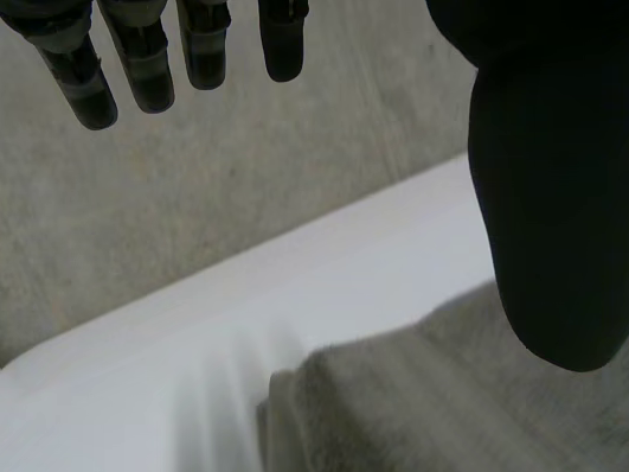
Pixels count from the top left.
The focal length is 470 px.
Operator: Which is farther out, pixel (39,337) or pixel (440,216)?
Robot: Pixel (39,337) sits farther back.
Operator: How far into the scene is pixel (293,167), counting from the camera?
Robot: Around 61.4 cm.
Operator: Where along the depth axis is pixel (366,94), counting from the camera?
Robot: Estimated at 62.1 cm.
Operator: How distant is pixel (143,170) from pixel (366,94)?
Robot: 30.1 cm
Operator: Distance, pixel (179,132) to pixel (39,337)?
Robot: Roughly 31.3 cm.
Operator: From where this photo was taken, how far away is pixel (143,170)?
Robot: 56.3 cm from the camera.
